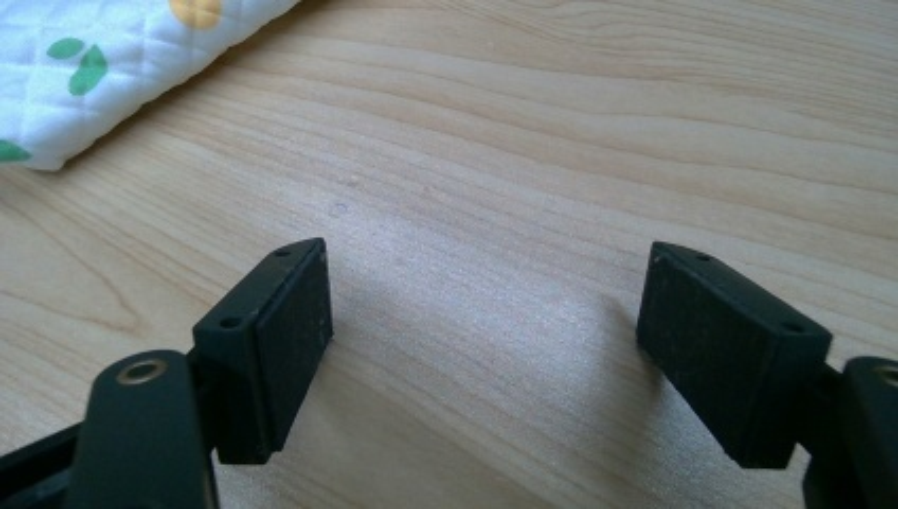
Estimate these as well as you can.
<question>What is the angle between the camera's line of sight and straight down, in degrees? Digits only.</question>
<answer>28</answer>
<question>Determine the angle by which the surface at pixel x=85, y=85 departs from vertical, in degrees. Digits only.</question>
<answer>49</answer>
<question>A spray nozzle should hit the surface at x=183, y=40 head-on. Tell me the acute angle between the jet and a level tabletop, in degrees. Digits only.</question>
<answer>11</answer>
